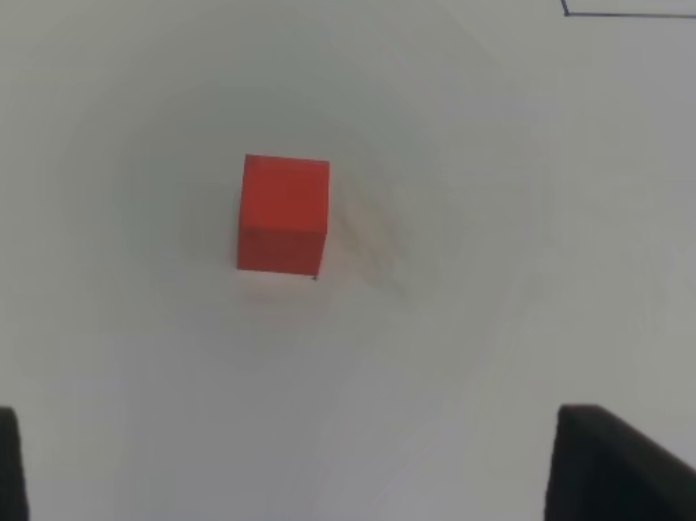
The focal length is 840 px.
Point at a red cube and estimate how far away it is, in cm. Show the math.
Position in the image: (282, 214)
Edge pixels: (240, 212), (327, 219)
Size in pixels = sqrt((327 - 240)^2 + (219 - 212)^2) = 87 px
True size: about 3.7 cm
Distance from the camera = focal length * true size / size in pixels = 840 * 3.7 / 87 = 35.7 cm
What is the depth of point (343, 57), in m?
0.480
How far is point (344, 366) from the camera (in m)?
0.373
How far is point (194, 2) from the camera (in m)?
0.498
